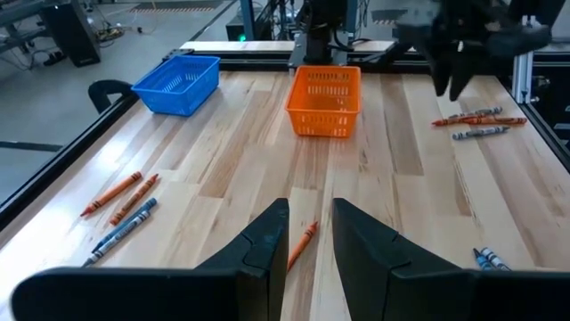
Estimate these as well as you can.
would the blue basket at (171, 79) be more than 8 cm across
Yes or no?
Yes.

What's the distance from my viewpoint to the orange basket at (323, 101), in centimetres?
55 cm.

What is the distance between the camera and the orange crayon at (149, 183), in centimetres?
41 cm.

